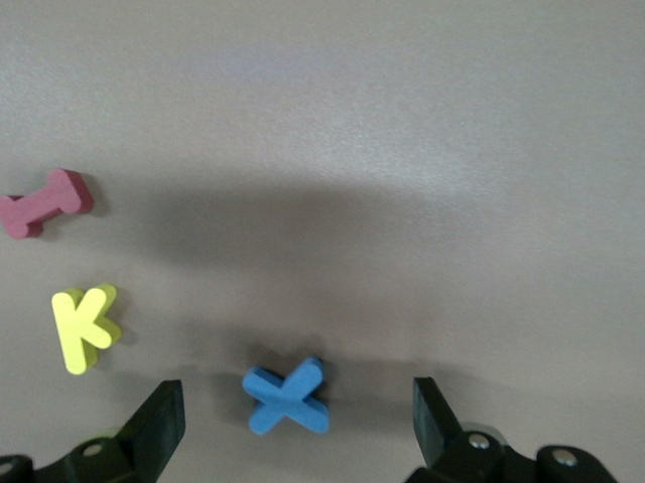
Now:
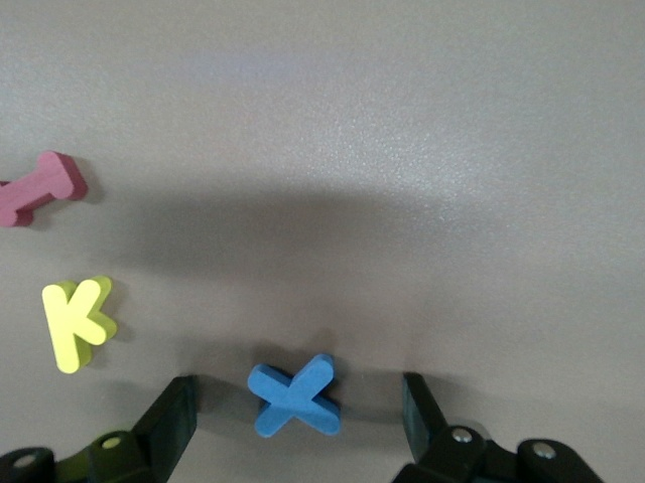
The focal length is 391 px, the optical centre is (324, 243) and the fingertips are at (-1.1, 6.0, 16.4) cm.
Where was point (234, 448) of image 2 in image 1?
[229, 444]
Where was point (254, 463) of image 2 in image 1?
[249, 458]
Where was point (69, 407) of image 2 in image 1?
[76, 405]
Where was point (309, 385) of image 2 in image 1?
[299, 386]
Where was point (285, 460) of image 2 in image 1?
[278, 455]
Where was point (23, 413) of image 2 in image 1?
[35, 410]
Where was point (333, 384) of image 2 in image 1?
[322, 386]
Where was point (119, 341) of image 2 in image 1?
[123, 345]
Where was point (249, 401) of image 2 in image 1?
[244, 401]
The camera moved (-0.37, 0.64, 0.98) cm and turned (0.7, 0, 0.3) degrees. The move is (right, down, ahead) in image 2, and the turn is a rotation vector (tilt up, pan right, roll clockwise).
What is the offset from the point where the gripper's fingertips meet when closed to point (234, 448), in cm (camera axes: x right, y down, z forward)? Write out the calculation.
Match in image 1: (229, 444)
Lens distortion: small
Without the rotation = (229, 444) rotated by (-0.7, 0, -0.3) degrees = (229, 451)
Disparity in x = 229 − 234 = -5 px, too small to triangulate
Depth by eye ≈ 14.9 cm
Right of the camera = (x − centre x) × depth ÷ focal length = (234 − 324) × 14.9 ÷ 391 = -3.4 cm
Down from the camera = (y − centre y) × depth ÷ focal length = (448 − 243) × 14.9 ÷ 391 = 7.8 cm
From the fingertips = (right, down, depth) − fingertips = (-3.4, 7.8, 14.9) − (-1.1, 6.0, 16.4) = (-2.3, 1.8, -1.5) cm
Would closing now pinch that exact spot? maybe
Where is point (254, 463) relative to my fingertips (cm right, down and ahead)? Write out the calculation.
Match in image 1: (249, 458)
Lens distortion: small
Without the rotation = (249, 458) rotated by (-0.7, 0, -0.3) degrees = (250, 465)
Disparity in x = 250 − 254 = -4 px, too small to triangulate
Depth by eye ≈ 15.0 cm
Right of the camera ≈ -2.7 cm
Down from the camera ≈ 8.6 cm
From the fingertips = (right, down, depth) − fingertips = (-2.7, 8.6, 15.0) − (-1.1, 6.0, 16.4) = (-1.6, 2.6, -1.4) cm
Would closing now pinch that exact spot? no
